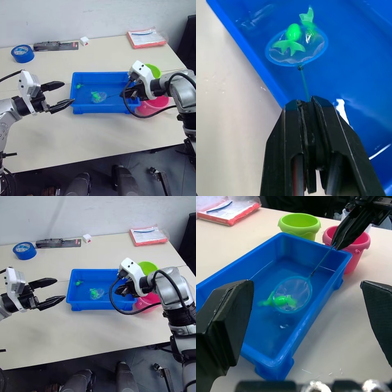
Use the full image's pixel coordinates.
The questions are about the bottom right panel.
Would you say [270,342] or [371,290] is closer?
[371,290]

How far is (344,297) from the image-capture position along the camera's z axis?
313mm

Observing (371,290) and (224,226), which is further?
(224,226)

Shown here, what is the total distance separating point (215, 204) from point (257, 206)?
173 millimetres

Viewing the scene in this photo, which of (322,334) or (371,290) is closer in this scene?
(371,290)

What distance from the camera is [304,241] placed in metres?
0.347

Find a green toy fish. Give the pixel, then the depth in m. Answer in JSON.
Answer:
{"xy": [280, 300], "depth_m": 0.265}

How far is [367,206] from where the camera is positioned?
7.59 inches

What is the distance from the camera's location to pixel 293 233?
1.251 feet

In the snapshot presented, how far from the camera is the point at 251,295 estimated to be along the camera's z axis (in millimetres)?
98

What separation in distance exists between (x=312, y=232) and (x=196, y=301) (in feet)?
0.931

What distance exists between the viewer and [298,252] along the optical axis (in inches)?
14.66

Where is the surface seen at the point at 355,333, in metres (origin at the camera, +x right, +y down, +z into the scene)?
(0.098, 0.064, 0.254)

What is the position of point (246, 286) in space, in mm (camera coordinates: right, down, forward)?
(-24, -4, 82)

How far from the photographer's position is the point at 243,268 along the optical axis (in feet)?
0.976

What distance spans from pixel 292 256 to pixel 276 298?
0.157 metres

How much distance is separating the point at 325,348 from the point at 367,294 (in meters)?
0.165

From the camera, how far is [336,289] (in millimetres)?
316
